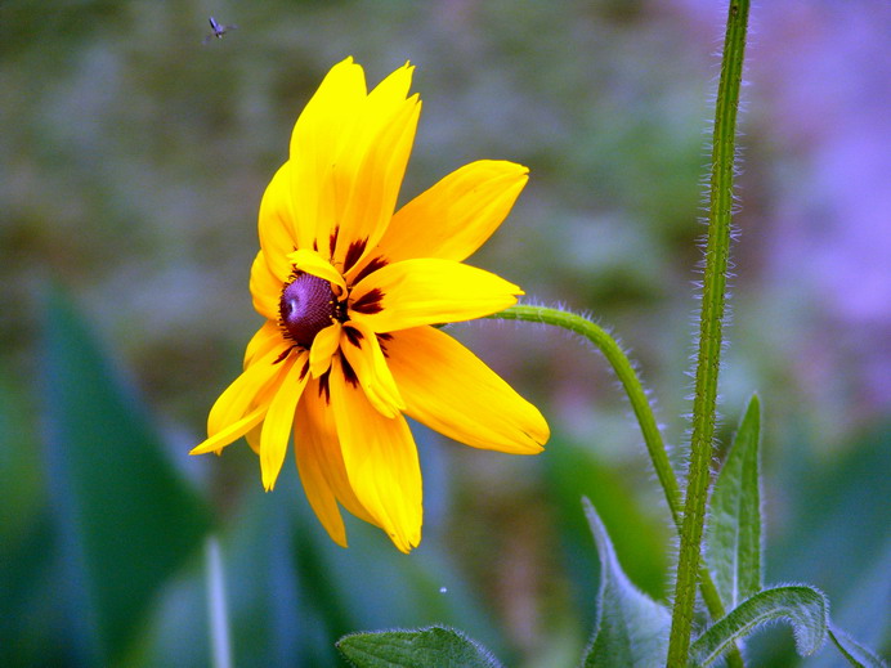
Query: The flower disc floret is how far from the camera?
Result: The distance from the camera to the flower disc floret is 10.6 in.
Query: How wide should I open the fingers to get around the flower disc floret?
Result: The real width of the flower disc floret is roughly 0.5 in.
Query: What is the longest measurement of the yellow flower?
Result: Along its longest axis, the yellow flower measures 3.4 in.
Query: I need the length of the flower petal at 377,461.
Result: The maximum extent of the flower petal at 377,461 is roughly 1.4 in.
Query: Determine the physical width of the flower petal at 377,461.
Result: A gripper closing on the flower petal at 377,461 needs an opening of about 0.5 in.
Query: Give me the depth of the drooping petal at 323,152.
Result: The camera sees the drooping petal at 323,152 at a depth of 10.7 in.
